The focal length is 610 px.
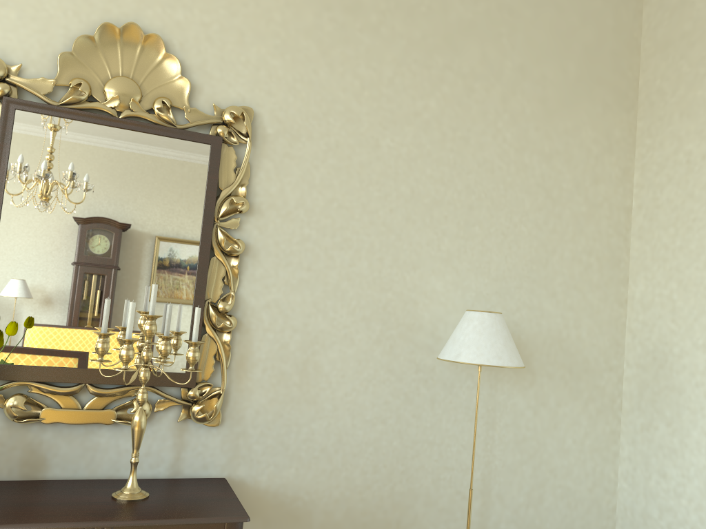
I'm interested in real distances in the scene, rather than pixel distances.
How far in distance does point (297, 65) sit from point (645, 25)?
2137 mm

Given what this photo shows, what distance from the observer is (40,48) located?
2380 mm

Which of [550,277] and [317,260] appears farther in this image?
[550,277]

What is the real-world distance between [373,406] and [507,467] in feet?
2.68

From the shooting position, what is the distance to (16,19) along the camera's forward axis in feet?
7.73

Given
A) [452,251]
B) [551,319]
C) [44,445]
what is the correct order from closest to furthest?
[44,445] < [452,251] < [551,319]

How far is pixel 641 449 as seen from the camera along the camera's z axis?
322 centimetres

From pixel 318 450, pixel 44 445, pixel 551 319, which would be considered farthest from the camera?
pixel 551 319

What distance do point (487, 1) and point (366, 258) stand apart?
4.94 feet

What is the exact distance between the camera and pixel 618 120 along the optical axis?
3.45 metres

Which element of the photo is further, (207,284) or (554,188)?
(554,188)

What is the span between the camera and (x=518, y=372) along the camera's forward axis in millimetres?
3131

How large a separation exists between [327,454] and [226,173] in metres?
1.32

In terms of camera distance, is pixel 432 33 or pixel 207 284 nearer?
pixel 207 284

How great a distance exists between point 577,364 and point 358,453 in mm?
1310

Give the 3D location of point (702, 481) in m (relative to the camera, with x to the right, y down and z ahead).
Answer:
(1.64, 1.02, 2.88)

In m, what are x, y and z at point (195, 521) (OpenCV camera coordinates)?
(-0.52, 0.84, 2.00)

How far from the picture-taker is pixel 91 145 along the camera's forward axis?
7.83 ft

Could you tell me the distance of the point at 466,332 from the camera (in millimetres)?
2608

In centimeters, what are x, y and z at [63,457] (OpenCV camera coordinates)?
(-111, 74, 235)

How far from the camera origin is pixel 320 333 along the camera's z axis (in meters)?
2.75

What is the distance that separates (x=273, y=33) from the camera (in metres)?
2.73

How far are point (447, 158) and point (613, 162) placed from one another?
1.07 m
